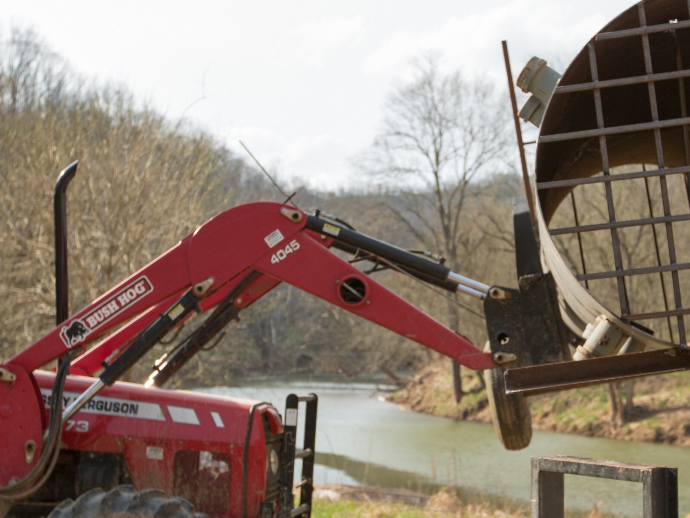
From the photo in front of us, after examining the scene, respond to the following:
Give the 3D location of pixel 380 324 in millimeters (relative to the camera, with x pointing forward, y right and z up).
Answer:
(5736, 183, -335)

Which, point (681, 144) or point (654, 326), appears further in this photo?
point (654, 326)

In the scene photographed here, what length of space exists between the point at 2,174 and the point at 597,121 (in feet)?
58.6

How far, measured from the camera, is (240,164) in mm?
20408

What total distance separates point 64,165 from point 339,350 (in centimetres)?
1829

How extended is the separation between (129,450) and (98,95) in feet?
45.8

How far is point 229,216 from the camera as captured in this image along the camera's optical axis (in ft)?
19.2

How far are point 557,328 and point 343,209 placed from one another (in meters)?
25.2

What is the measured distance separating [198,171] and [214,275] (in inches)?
483

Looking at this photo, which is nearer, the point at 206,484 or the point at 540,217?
the point at 540,217

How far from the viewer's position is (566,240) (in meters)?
10.1

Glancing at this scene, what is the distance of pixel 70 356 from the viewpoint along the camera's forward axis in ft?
19.5

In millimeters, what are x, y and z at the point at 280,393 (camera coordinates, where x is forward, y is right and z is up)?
(28825, -1643, -3436)

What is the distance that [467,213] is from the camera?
33246 mm

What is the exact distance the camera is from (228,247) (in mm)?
5863

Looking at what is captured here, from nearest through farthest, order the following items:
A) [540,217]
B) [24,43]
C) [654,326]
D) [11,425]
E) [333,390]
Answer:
1. [540,217]
2. [11,425]
3. [654,326]
4. [24,43]
5. [333,390]

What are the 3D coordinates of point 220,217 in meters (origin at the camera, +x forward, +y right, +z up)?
(5.81, -0.63, 0.21)

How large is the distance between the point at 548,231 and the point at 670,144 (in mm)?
960

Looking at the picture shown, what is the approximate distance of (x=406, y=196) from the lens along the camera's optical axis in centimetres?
3370

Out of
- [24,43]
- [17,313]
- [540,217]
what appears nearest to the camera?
[540,217]

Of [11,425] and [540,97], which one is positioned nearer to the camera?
[540,97]

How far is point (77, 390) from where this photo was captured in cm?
622

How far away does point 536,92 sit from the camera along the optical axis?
4.16m
